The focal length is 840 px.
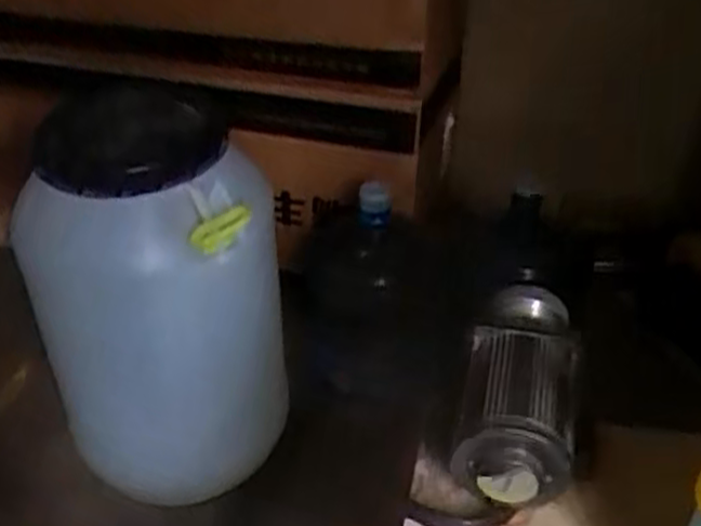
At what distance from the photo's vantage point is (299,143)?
5.495ft

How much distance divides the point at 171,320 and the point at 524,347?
0.824 m

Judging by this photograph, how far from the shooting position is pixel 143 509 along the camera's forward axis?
1526 mm

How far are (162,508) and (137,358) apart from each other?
1.043ft

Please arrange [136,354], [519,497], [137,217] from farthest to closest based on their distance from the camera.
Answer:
1. [136,354]
2. [137,217]
3. [519,497]

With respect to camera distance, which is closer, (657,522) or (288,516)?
(657,522)

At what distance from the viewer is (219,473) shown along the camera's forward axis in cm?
150.7

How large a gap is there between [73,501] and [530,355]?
118.7cm

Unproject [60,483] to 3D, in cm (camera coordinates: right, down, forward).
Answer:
(-55.3, 41.9, 157.3)

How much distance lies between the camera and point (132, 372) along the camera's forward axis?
1.401 meters

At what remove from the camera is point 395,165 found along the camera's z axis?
5.639ft

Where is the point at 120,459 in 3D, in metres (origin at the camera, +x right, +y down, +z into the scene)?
(-0.416, 0.355, 1.500)

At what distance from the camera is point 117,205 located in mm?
1177

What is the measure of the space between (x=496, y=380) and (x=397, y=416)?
3.022ft

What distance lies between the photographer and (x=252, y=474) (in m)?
1.551

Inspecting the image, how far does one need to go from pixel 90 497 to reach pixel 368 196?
30.16 inches

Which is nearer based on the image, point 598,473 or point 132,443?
point 598,473

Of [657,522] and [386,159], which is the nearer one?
[657,522]

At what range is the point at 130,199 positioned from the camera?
116.1 cm

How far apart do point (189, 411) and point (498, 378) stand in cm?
88.5

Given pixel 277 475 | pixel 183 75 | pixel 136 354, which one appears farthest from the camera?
pixel 183 75

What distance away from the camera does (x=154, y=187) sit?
45.31 inches

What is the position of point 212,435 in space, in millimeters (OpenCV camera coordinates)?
(-245, 307, 1480)
